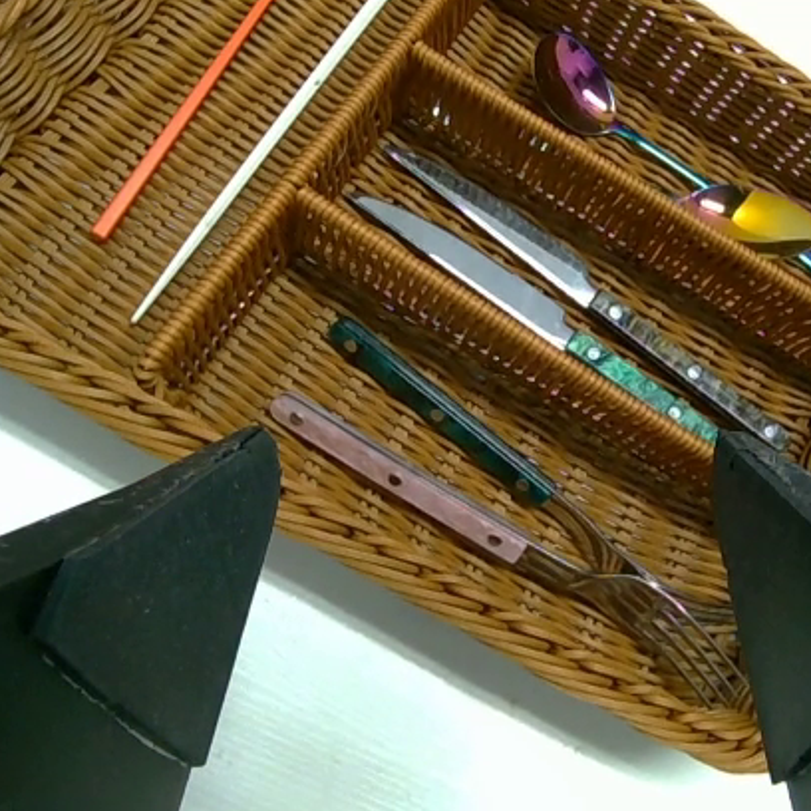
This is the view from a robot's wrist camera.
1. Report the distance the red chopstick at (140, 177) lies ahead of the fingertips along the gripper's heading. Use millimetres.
179
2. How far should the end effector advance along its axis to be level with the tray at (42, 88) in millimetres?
195
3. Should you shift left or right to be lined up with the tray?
left
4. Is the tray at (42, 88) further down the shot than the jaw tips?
no
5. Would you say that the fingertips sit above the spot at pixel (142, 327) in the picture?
no
